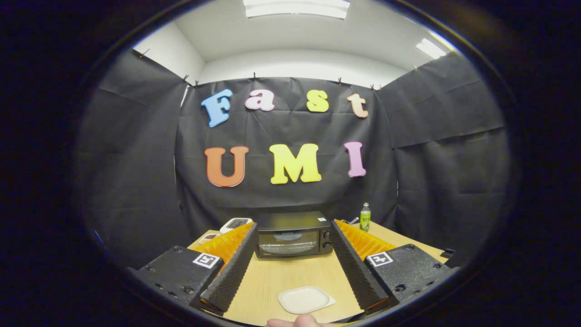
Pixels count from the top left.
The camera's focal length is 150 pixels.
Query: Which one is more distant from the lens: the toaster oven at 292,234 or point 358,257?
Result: the toaster oven at 292,234
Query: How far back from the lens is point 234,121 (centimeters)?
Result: roughly 94.5 centimeters
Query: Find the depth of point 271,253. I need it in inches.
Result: roughly 19.9 inches
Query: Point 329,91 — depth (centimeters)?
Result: roughly 109.7 centimeters
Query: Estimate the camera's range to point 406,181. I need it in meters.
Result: roughly 0.928 meters
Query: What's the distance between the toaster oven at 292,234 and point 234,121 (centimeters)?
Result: roughly 90.2 centimeters
